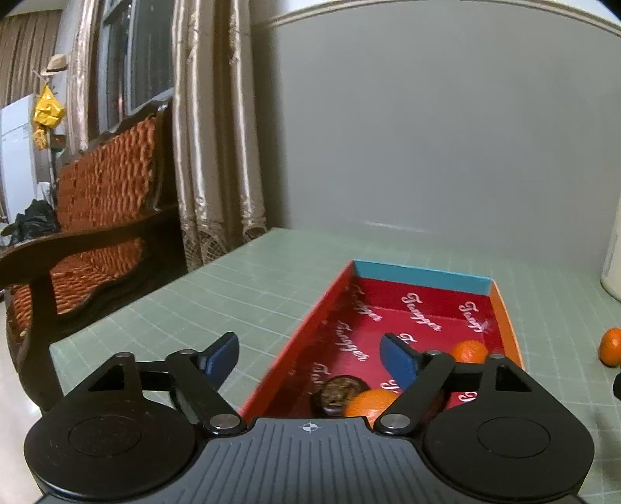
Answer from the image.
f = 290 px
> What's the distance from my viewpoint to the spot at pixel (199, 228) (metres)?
0.673 m
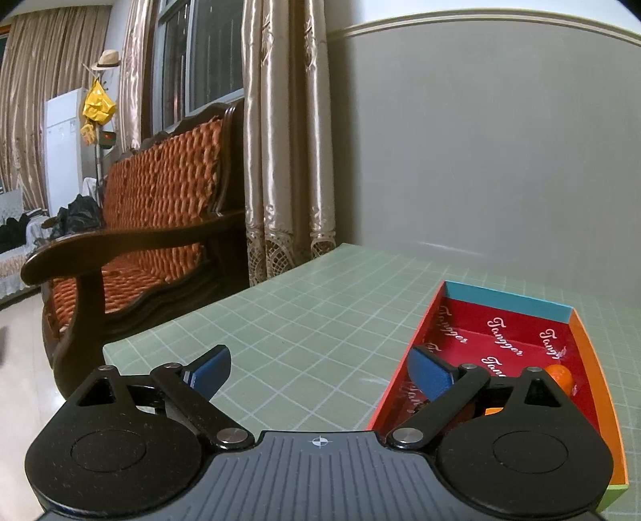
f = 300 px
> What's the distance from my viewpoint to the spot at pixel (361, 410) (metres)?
0.234 m
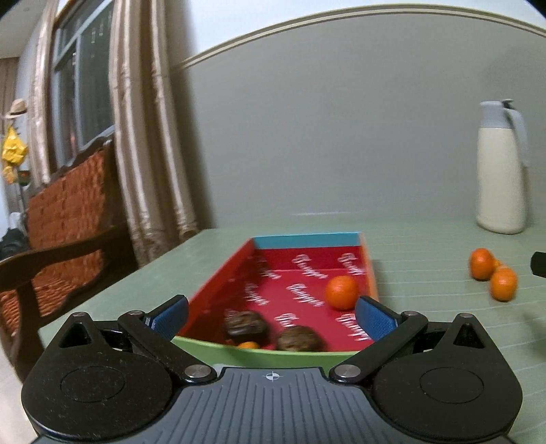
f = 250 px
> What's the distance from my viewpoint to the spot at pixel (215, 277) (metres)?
0.295 m
